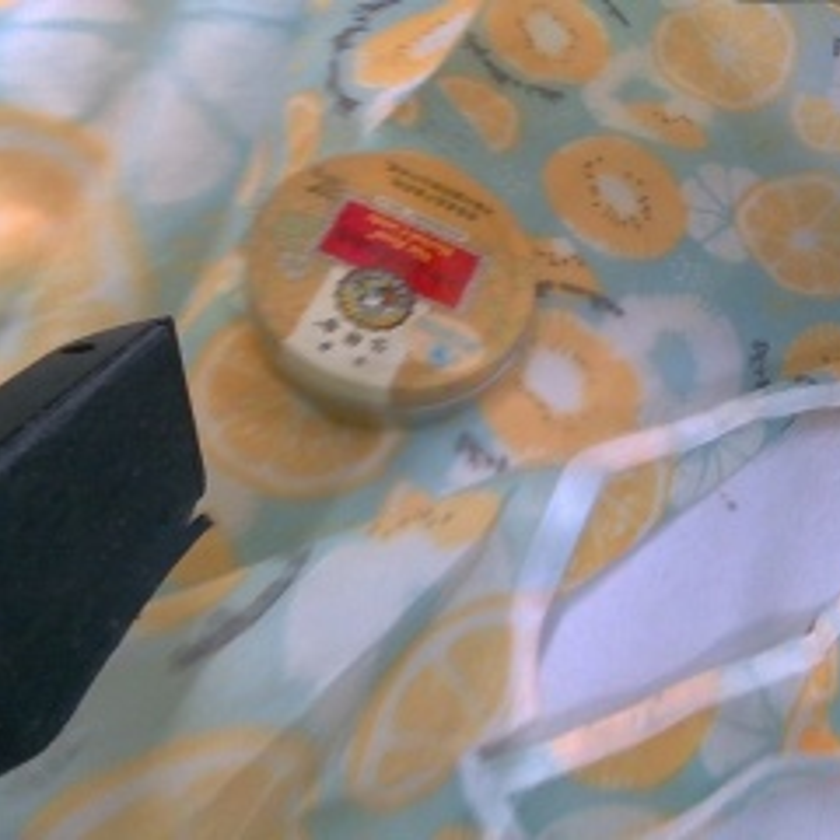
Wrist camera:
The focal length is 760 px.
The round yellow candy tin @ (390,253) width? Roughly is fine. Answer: Just about 7 cm.
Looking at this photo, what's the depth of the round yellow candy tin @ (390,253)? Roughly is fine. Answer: Around 19 cm.
